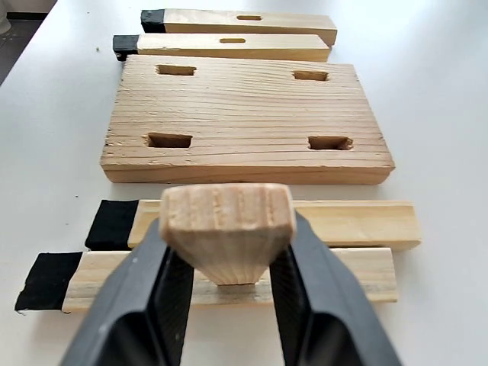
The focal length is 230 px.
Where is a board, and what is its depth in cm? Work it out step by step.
Pixel: (195, 120)
Opposite edges: (111, 118), (375, 122)
Span in pixels = √((375 - 111)² + (122 - 118)²) = 264 px
True span ≈ 21.6 cm
Distance from the camera = focal length × true span / span in pixels = 230 × 21.6 / 264 = 18.8 cm
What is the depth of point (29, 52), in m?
0.256
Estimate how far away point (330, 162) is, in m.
0.175
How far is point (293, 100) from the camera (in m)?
0.203
